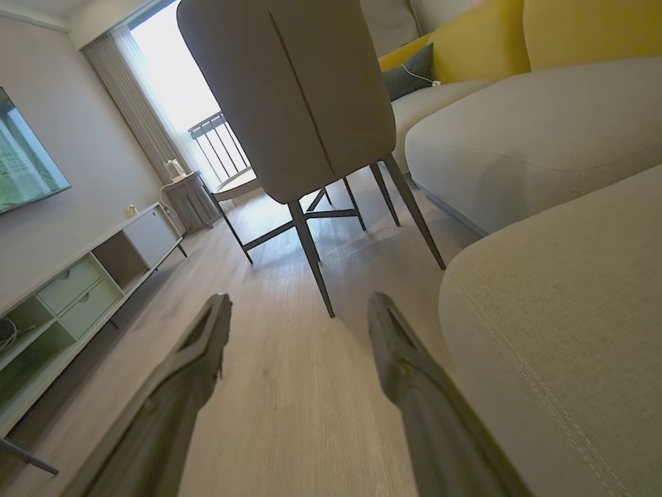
Is it the low TV cabinet located at 76,297 or the grey chair located at 297,97 that's farther from the camera? Answer in a sentence.
Answer:
My answer is the low TV cabinet.
Camera distance of the surface at 156,316? Answer in a sentence.
Answer:
It's roughly 1.95 meters from the lens.
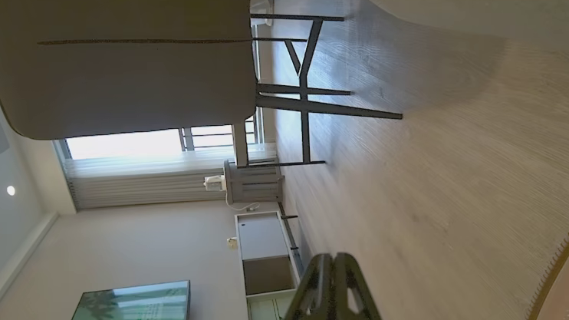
Is it the surface at 510,200 or the surface at 442,54 that's farther from the camera? Answer in a sentence.
Answer:
My answer is the surface at 442,54.
Camera distance of the surface at 34,230? Answer in a sentence.
Answer:
It's roughly 3.89 meters from the lens.
